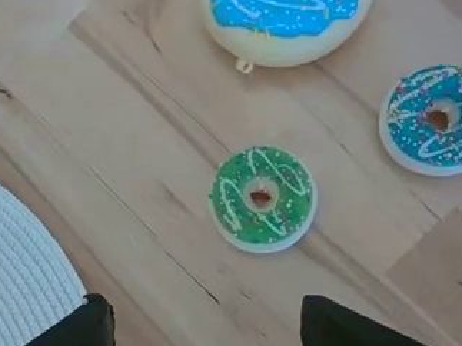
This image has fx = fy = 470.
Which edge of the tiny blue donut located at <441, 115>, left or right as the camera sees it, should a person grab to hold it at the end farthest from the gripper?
right

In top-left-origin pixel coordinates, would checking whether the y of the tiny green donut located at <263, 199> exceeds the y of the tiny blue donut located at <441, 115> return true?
yes

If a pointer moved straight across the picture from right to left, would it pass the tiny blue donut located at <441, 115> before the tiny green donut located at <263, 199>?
yes

